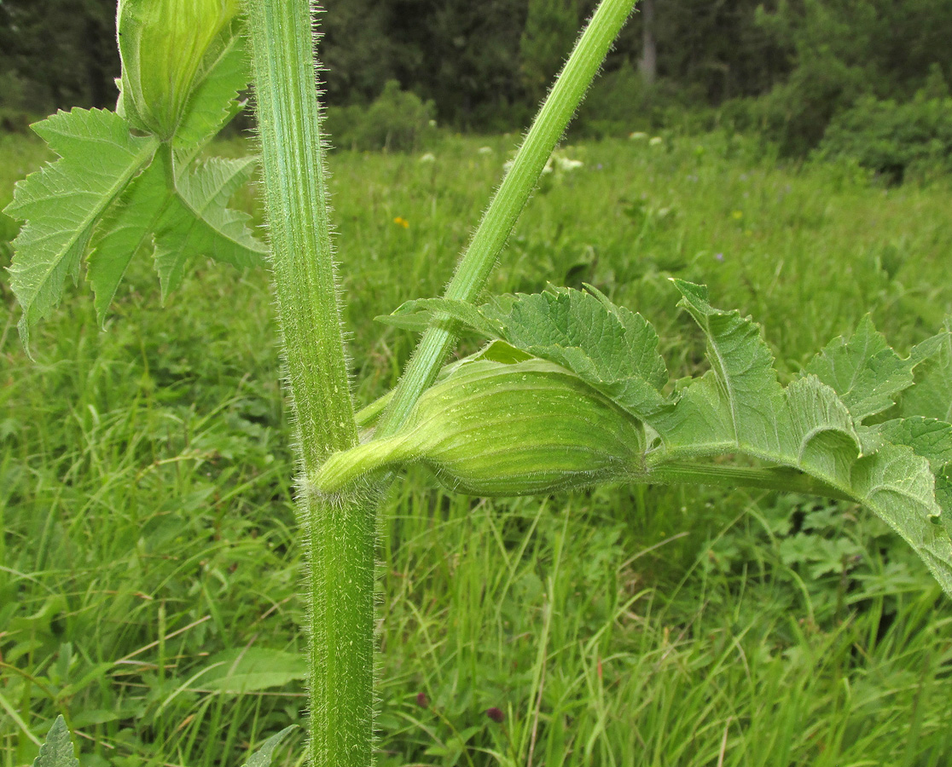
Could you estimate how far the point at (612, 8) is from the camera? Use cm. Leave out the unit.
28.2

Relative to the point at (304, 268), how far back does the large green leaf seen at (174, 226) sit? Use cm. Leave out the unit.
6.2

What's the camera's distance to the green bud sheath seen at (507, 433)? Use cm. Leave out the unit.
26.3

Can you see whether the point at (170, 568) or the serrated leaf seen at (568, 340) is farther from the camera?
point at (170, 568)

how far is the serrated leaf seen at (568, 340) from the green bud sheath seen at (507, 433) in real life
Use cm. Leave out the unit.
2.9

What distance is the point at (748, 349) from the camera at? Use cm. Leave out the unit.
26.3

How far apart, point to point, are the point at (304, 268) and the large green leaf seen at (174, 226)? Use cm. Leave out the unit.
8.5

